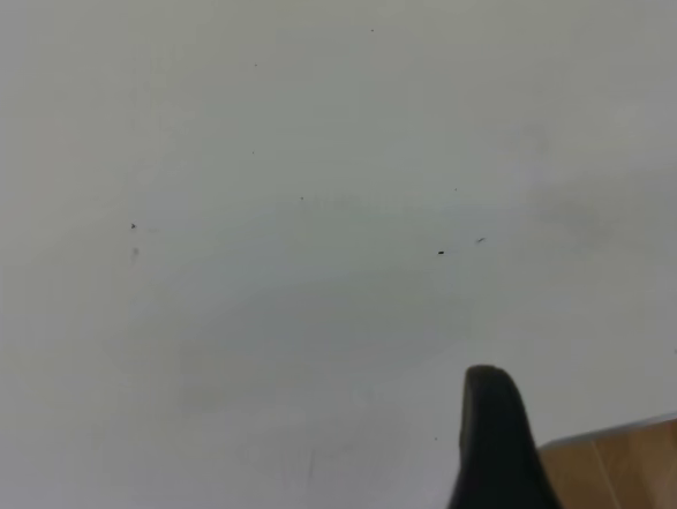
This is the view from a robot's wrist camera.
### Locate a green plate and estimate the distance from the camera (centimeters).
green plate not found

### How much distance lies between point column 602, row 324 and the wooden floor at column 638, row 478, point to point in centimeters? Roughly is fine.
9 cm

